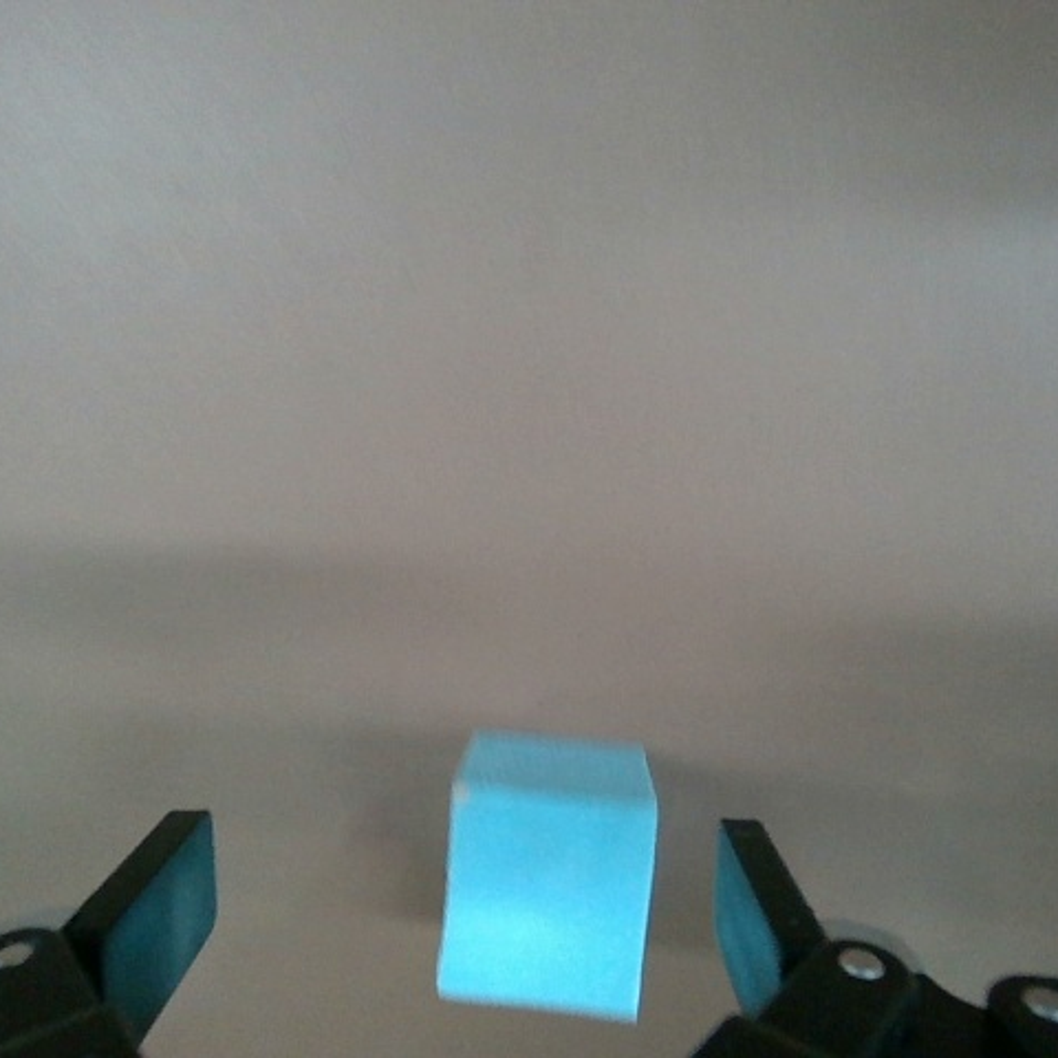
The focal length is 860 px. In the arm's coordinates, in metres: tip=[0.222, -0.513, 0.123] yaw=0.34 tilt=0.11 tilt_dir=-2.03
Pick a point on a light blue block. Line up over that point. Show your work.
Light blue block: at (549, 871)
Where the gripper would land: (518, 664)
Gap right in the picture ≈ 0.013 m
Gap up in the picture ≈ -0.039 m
Picture right, in the arm's axes = (cos(yaw), sin(yaw)) = (cos(0.34), sin(0.34)) = (0.943, 0.333)
Picture up, in the arm's axes = (-sin(yaw), cos(yaw)) = (-0.333, 0.943)
Move = gap right · picture right + gap up · picture up = 0.013 · (0.943, 0.333) + (-0.039) · (-0.333, 0.943) = (0.025, -0.032) m
New position = tip + move = (0.222, -0.513) + (0.025, -0.032) = (0.247, -0.545) m
Length of the move = √(0.025² + (-0.032)²) = 0.041 m
Lined up already (within 0.02 m)? 0.041 ≥ 0.02, so no
